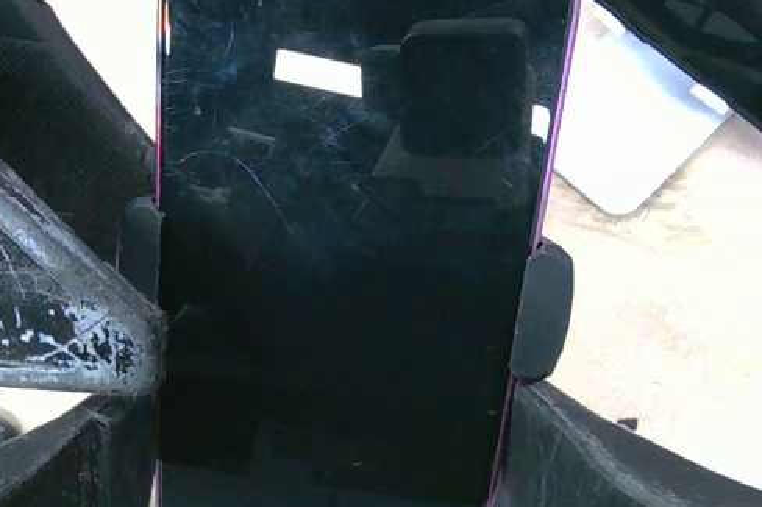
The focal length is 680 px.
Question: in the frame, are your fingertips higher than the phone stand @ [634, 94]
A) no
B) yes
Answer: A) no

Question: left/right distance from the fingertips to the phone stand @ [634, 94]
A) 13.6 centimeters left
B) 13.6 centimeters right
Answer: B) 13.6 centimeters right

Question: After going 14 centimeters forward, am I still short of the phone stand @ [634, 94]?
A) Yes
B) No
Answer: A) Yes

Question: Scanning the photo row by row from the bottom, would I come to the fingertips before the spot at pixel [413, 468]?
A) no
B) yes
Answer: A) no

